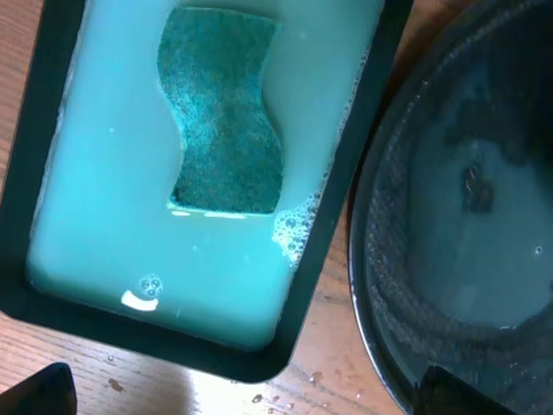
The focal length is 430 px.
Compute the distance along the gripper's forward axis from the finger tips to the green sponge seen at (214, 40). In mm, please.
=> 191 mm
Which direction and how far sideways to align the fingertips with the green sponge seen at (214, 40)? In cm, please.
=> Left by 1.8 cm
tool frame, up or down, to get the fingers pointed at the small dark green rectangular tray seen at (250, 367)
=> Down
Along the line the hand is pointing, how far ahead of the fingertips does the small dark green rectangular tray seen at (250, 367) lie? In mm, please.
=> 142 mm
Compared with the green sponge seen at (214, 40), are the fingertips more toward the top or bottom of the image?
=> Bottom
